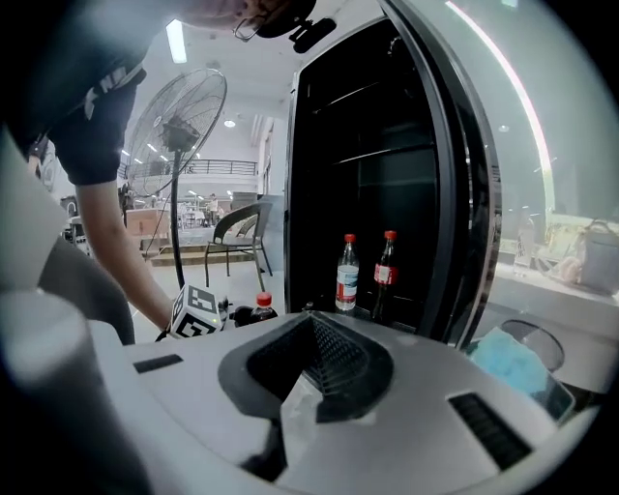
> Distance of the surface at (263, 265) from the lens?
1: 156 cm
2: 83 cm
1: 156 cm
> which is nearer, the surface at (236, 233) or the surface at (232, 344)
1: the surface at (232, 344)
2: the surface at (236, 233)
1: the surface at (232, 344)
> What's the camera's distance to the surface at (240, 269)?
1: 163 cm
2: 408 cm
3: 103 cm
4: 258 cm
1: 163 cm
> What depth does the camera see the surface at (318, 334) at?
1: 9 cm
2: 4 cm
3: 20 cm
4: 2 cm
1: 9 cm
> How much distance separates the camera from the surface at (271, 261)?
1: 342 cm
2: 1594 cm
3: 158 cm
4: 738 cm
3: 158 cm
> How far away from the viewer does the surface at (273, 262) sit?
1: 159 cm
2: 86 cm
1: 159 cm
